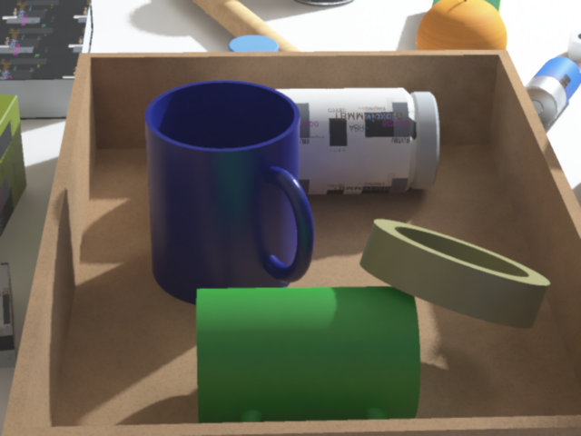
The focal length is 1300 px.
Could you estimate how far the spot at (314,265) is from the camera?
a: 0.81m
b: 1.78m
a
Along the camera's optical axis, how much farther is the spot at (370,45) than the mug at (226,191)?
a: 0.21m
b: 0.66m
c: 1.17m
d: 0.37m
d
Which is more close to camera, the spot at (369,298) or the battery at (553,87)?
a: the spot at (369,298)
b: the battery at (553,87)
a
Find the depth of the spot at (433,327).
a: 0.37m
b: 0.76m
b
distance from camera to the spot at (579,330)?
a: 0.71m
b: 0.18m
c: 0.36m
a
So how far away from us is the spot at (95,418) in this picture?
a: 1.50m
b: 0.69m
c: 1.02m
b
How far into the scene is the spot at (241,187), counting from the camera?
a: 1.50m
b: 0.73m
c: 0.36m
b
